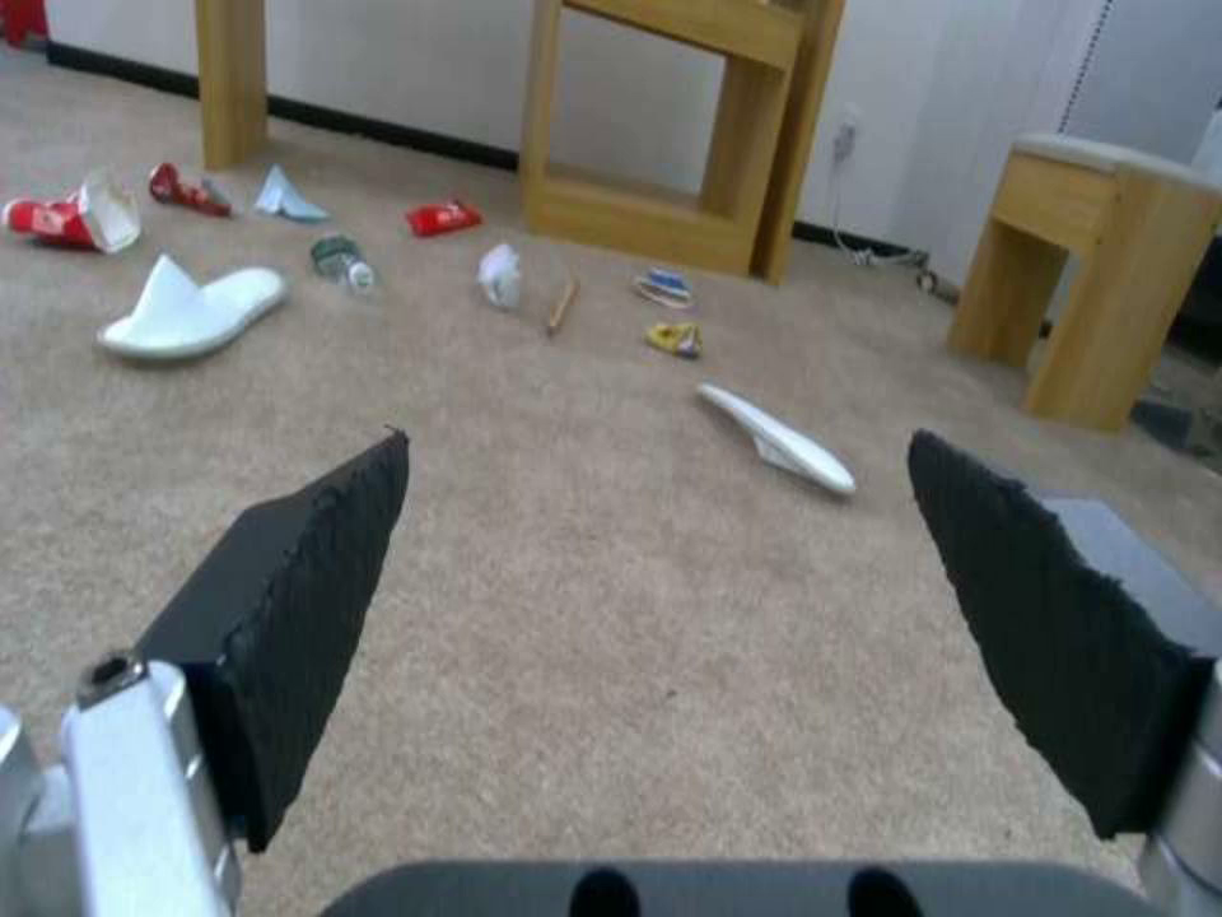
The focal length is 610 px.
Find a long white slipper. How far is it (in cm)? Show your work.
Position in the image: (777, 441)
Opposite edges: (700, 398), (855, 490)
Size in the image = √((855 - 700)² + (490 - 398)²) = 180 px
Actual size ≈ 25.8 cm
Distance from the camera = focal length · actual size / size in the image = 610 · 25.8 / 180 = 87.4 cm
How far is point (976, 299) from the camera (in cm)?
150.7
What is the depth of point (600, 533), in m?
0.64
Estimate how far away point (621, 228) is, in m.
1.49
